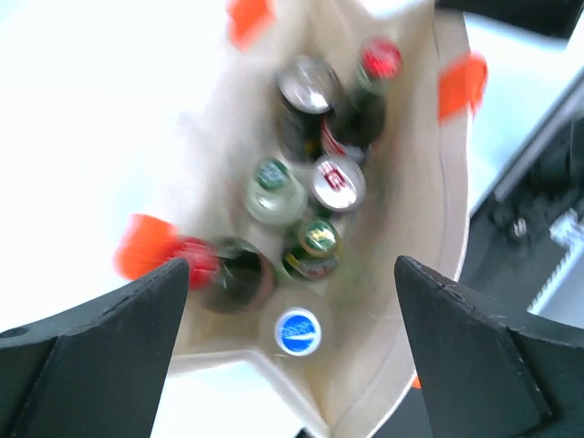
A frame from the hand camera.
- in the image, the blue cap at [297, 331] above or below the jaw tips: below
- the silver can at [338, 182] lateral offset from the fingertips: 1.7 in to the right
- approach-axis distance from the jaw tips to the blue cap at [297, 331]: 0.6 in
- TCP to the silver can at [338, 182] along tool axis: 6.3 in
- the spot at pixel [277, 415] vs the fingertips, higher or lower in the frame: lower
